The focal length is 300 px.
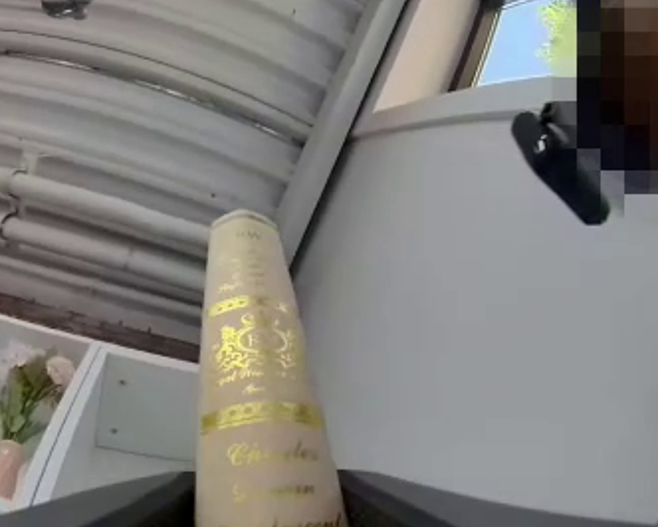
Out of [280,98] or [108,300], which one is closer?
[108,300]

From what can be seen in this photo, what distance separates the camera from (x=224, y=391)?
8.3 centimetres

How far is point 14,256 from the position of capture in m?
0.782

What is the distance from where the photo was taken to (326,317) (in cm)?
107.0

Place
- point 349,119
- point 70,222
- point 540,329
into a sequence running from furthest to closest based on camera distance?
point 349,119 > point 70,222 > point 540,329

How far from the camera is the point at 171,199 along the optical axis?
1.310 metres

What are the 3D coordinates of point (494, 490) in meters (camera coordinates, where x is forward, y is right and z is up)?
(0.395, 0.295, -0.356)

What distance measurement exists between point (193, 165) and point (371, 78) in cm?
90.7

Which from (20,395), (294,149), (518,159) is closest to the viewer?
(20,395)

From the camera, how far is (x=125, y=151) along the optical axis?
1.171m

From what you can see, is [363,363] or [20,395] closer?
[20,395]

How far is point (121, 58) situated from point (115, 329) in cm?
122.0

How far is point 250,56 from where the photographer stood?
127.8 centimetres

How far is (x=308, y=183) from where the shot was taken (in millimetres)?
1347

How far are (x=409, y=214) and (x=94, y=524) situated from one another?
92.8cm

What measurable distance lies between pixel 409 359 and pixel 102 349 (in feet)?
2.126

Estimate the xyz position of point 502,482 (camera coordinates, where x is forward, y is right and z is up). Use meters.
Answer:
(0.393, 0.304, -0.339)

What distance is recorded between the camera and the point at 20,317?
70.8cm

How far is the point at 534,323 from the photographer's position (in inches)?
19.09

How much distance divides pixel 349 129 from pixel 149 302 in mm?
1151

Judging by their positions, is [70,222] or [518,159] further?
[70,222]

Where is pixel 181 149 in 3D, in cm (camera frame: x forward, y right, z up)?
(127.4, -66.2, 55.8)

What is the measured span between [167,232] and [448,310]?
90.9 centimetres
